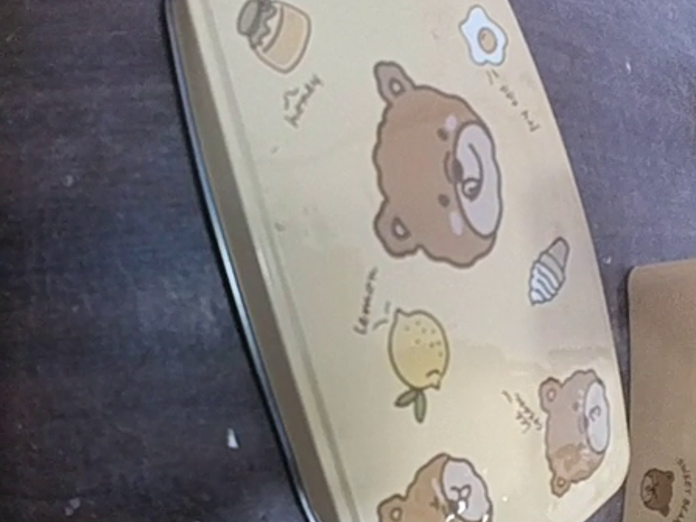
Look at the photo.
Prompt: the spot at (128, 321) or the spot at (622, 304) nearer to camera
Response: the spot at (128, 321)

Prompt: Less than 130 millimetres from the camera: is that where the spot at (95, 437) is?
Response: yes

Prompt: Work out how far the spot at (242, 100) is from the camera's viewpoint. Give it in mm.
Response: 111 millimetres

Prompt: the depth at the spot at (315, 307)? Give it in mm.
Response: 113 millimetres

